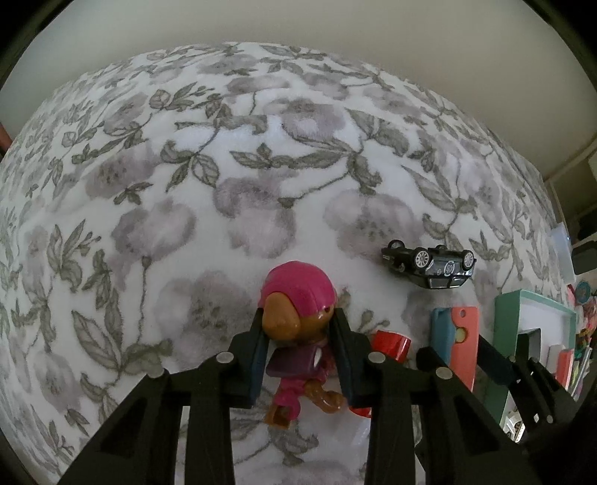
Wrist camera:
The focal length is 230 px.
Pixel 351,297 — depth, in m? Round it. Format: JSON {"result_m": 0.14}
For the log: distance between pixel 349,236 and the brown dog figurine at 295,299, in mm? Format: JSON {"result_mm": 70}
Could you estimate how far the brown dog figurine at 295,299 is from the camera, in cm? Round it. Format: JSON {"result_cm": 10}
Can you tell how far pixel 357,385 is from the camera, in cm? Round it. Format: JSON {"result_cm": 7}
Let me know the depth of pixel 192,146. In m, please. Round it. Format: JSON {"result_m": 0.15}
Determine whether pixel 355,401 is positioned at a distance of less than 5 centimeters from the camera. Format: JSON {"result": false}
